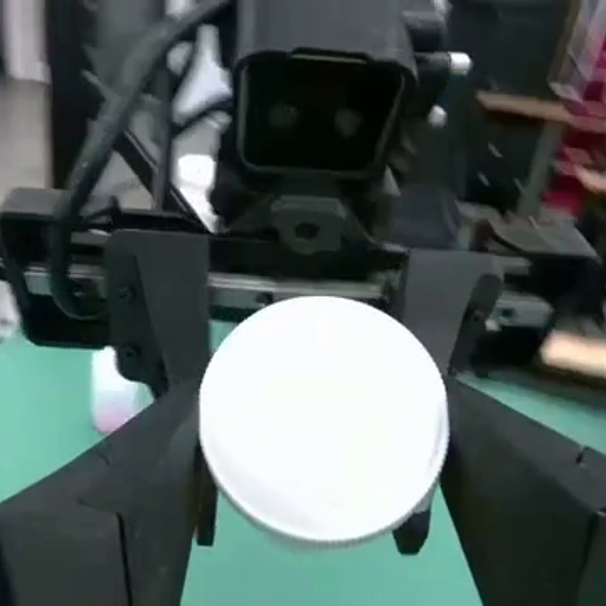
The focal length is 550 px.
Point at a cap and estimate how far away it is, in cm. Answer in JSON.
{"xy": [324, 423], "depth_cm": 9.4}
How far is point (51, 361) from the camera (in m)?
0.483
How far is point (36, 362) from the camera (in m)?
0.481
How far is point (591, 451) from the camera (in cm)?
7.3
